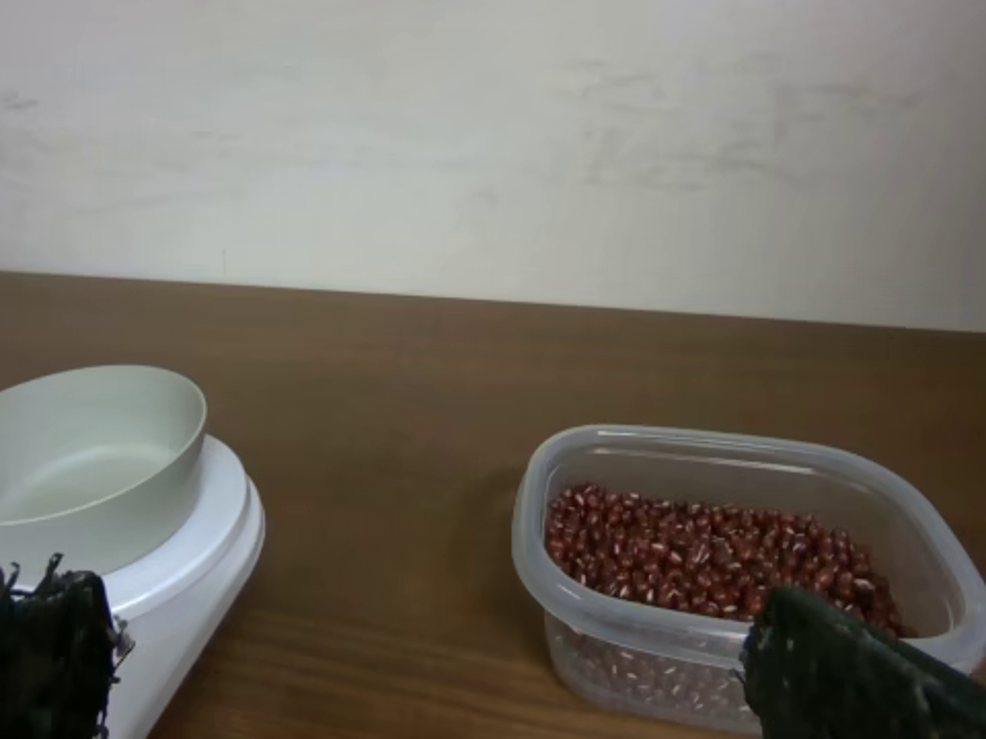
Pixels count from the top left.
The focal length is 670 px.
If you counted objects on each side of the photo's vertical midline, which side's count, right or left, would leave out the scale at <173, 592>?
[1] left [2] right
2
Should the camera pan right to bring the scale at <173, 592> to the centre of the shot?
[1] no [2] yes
1
